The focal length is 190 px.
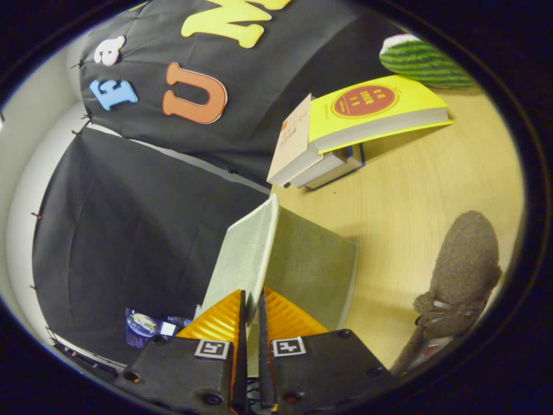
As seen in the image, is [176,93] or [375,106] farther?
[176,93]

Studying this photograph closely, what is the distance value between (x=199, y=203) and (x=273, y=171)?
0.660m

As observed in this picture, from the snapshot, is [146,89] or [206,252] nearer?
[146,89]

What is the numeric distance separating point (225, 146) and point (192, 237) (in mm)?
579

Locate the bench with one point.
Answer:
[421, 173]

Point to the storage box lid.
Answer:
(246, 254)

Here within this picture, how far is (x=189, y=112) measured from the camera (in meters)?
0.681

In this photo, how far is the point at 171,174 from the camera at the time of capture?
36.64 inches

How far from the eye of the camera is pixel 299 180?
1.421 ft

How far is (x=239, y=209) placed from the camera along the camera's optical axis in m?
1.004

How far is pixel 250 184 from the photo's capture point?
3.481 feet

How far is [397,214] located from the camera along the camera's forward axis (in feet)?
0.801

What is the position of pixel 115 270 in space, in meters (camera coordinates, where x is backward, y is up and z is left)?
(-0.766, -0.430, 0.951)

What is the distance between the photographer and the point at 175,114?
2.303ft

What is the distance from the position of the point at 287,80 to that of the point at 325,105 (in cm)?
24.5

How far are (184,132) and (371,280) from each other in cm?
100.4

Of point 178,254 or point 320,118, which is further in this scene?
point 178,254

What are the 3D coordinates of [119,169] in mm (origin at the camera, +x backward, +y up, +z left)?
(-851, 293, 955)

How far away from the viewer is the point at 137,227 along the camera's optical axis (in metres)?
0.870
